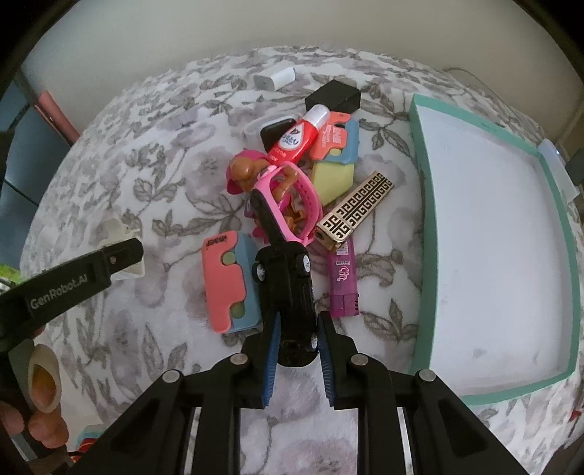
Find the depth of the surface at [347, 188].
Close to 0.171 meters.
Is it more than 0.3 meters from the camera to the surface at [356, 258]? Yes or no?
No.
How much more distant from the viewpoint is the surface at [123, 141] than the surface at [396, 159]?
The surface at [123, 141] is farther by 0.087 meters.
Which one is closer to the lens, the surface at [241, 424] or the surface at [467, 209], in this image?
The nearer one is the surface at [241, 424].
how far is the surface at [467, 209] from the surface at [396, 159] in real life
Approximately 0.082 meters.
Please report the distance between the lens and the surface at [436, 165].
The camera is 0.174 meters from the surface at [436, 165].
